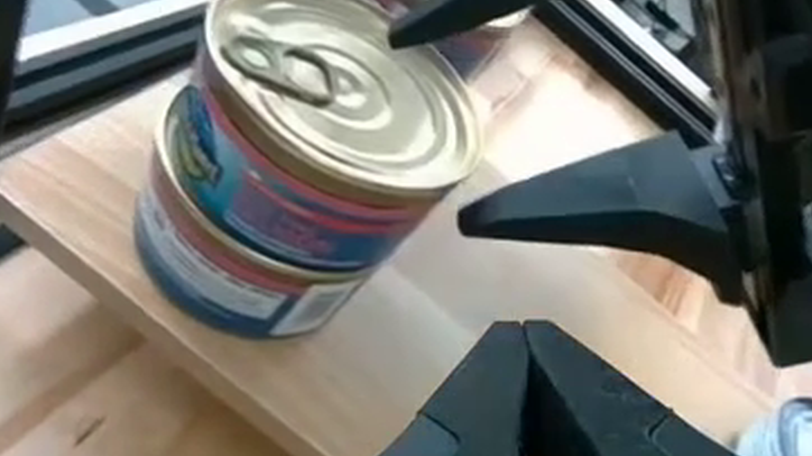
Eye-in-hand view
distance between the blue-labelled can seen at (250, 295) and the gold-lidded tin seen at (330, 120): 6.1 cm
the gold-lidded tin seen at (330, 120) span across: 7.5 cm
estimated depth of the blue-labelled can seen at (250, 295): 22.0 cm
